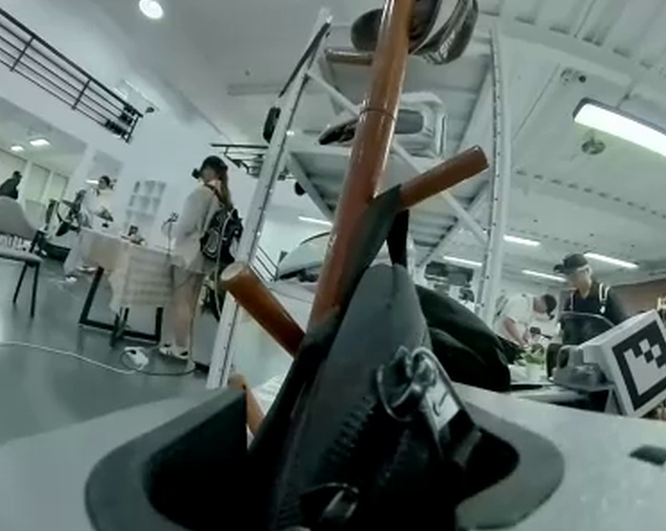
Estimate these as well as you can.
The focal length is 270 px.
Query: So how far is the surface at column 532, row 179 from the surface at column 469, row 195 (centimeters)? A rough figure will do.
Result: 299 cm
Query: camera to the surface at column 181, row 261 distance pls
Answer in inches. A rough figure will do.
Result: 67 in
